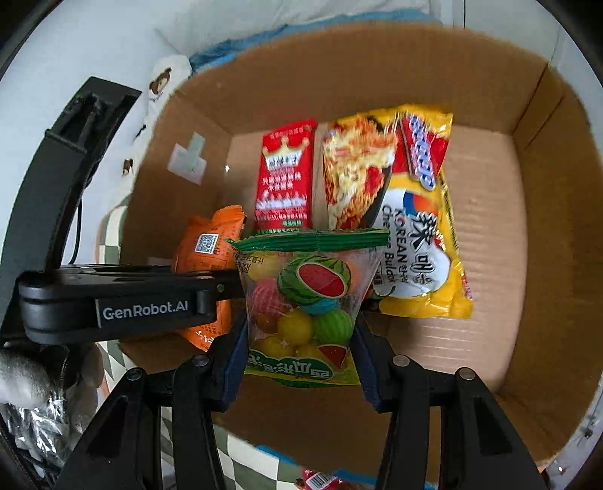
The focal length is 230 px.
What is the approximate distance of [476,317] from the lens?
0.432 feet

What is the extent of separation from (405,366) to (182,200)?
223mm

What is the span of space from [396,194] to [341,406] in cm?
13.9

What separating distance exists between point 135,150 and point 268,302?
46.56 inches

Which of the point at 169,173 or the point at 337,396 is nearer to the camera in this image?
the point at 337,396

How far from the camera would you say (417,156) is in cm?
13.0

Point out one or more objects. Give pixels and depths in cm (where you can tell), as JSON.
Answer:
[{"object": "red packet", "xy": [286, 173], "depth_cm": 19.7}, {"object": "clear candy bag", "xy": [302, 302]}, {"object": "brown cardboard box", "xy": [490, 241], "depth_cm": 13.3}]

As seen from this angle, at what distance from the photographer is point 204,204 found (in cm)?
22.7

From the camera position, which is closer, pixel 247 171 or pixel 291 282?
pixel 291 282

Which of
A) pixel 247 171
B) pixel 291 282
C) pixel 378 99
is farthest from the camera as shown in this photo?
pixel 247 171

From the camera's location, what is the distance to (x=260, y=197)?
0.682 feet

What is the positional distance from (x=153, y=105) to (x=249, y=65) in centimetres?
114.9

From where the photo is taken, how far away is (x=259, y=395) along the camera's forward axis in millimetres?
129

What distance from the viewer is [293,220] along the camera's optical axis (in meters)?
0.191

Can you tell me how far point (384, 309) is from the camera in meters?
0.149

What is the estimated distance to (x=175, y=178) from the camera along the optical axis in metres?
0.191

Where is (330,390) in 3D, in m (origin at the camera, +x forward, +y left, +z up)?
(0.146, -0.022, -0.097)

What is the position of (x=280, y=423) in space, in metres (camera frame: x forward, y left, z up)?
(0.103, 0.011, -0.091)
